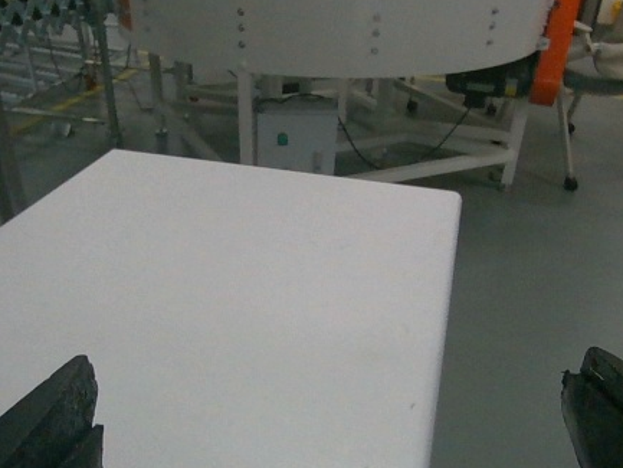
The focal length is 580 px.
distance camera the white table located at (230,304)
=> Approx. 53.1 cm
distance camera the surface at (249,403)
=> Approx. 42.5 cm
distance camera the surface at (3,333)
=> Approx. 48.9 cm
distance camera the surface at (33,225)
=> Approx. 65.2 cm
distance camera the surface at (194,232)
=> Approx. 64.1 cm
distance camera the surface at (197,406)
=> Approx. 42.3 cm
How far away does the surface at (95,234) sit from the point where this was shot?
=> Approx. 63.5 cm
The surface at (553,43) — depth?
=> Approx. 204.6 cm
